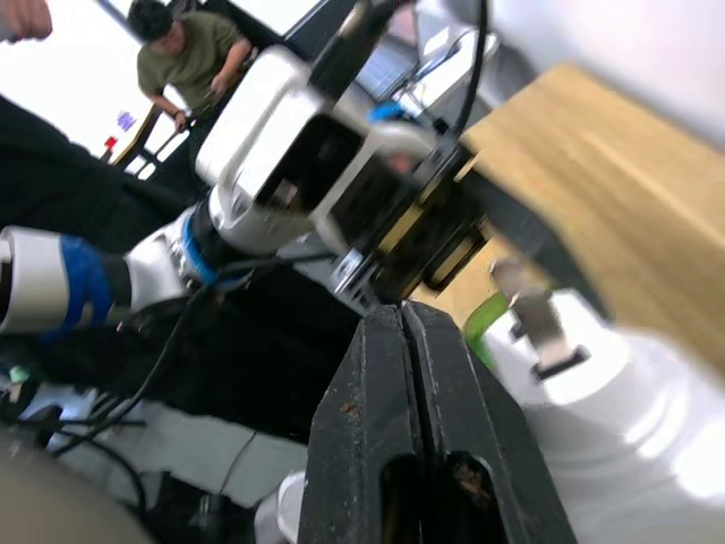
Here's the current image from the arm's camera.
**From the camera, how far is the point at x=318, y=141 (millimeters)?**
about 139mm

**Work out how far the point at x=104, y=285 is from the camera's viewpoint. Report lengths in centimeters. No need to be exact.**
about 29cm

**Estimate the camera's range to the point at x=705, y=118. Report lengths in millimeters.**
about 381mm

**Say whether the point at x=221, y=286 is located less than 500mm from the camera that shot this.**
yes

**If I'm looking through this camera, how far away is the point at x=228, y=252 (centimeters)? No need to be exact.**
about 29cm

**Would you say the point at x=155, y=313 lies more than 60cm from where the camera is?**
no

